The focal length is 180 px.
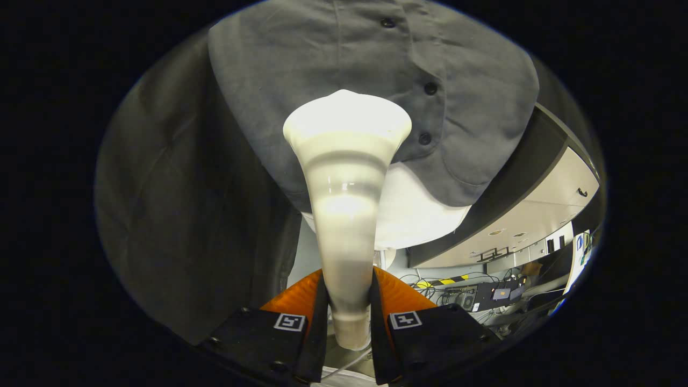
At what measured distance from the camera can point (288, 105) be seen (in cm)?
17.5

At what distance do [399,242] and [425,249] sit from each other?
48.9cm

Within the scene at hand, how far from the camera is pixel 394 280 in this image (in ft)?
0.375

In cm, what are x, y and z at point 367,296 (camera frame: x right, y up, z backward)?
(1.3, -7.7, -10.5)

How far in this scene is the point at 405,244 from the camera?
1.348 feet

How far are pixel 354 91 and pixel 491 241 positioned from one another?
604 millimetres

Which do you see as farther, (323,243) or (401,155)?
(401,155)

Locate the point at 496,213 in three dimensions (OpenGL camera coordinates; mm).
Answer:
(312, -32, -275)

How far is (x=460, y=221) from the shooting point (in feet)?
1.143

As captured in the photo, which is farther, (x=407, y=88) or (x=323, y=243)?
(x=407, y=88)

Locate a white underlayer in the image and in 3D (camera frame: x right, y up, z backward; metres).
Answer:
(424,209), at (0.141, -0.020, -0.306)

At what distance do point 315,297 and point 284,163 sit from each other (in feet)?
0.706

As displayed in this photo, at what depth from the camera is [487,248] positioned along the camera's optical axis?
51.2 centimetres

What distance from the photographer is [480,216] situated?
338mm

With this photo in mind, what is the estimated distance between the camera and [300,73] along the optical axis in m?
0.141

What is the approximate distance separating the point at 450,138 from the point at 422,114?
56 millimetres

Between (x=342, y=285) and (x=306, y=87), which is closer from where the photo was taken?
(x=342, y=285)

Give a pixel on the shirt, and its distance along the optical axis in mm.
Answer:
[376, 70], 135 mm

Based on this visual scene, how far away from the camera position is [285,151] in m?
0.228
